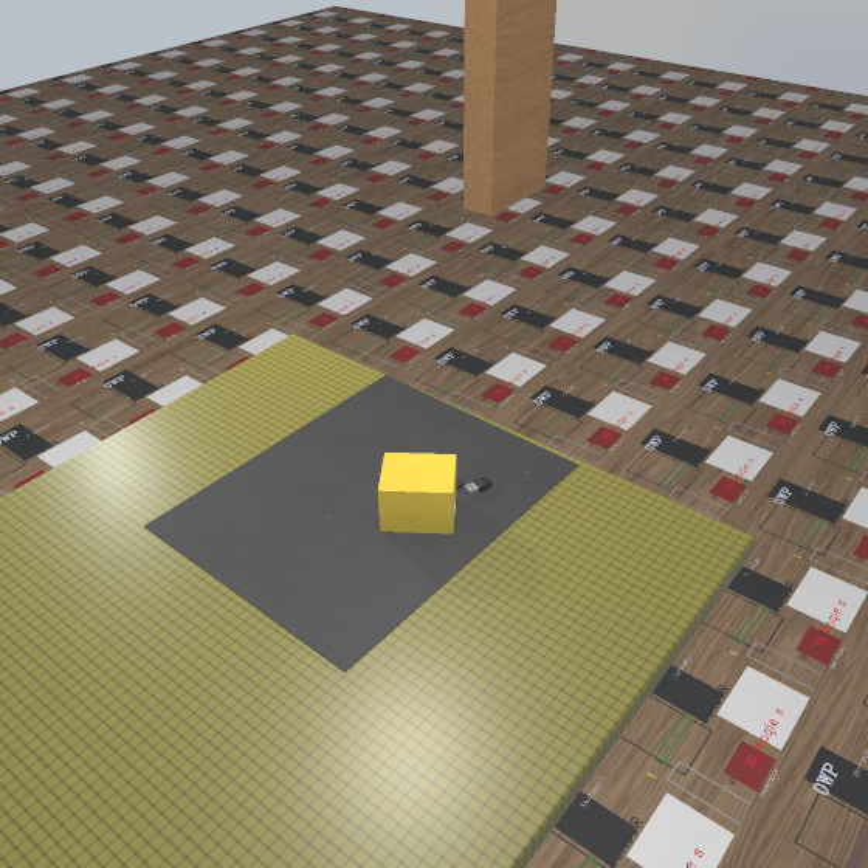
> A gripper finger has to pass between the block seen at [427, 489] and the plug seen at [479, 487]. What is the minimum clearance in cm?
Approx. 1 centimetre.
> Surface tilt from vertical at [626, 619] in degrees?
Approx. 90 degrees.
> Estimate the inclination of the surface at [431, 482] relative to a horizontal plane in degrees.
Approx. 0 degrees.
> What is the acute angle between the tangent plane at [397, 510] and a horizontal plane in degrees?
Approx. 90 degrees.
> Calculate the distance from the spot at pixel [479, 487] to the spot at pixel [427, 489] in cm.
Approx. 10 centimetres.
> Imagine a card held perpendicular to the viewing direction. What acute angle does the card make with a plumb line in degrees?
Approx. 37 degrees.
